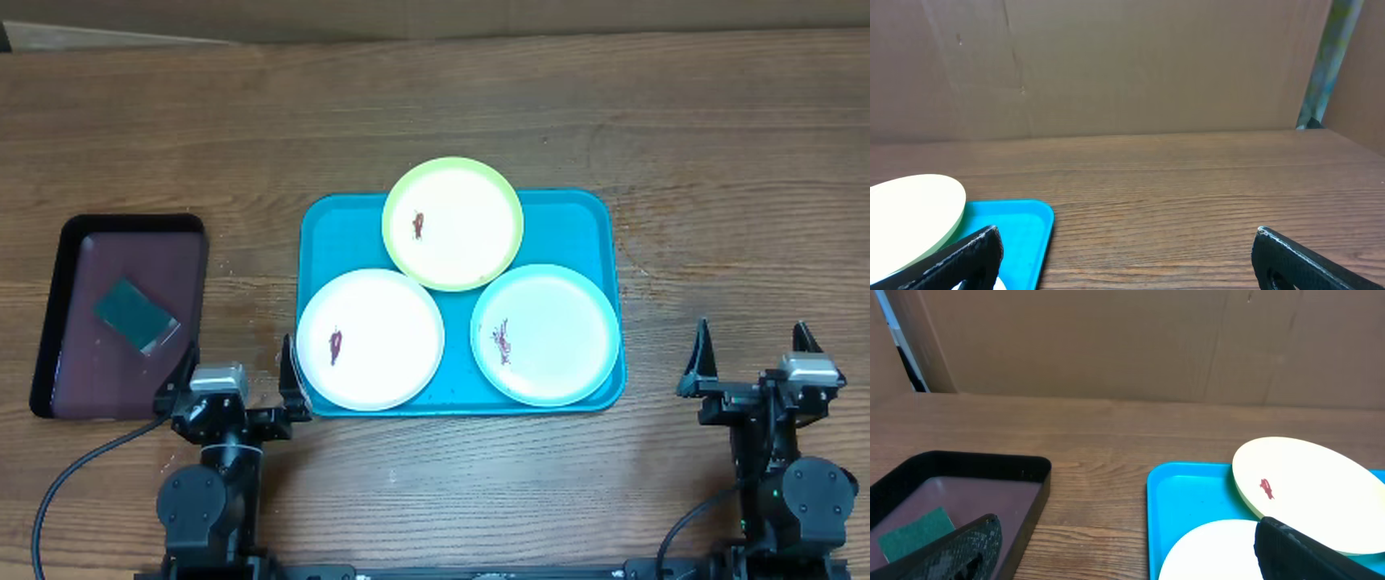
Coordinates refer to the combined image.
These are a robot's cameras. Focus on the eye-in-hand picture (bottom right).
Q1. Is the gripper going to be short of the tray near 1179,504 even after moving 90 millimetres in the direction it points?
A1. yes

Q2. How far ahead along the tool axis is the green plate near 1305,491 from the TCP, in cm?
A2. 20.8 centimetres or so.

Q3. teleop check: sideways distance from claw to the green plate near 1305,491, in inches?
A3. Approximately 9.3 inches right.

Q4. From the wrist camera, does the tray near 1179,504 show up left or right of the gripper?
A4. Right, as far as I can tell.

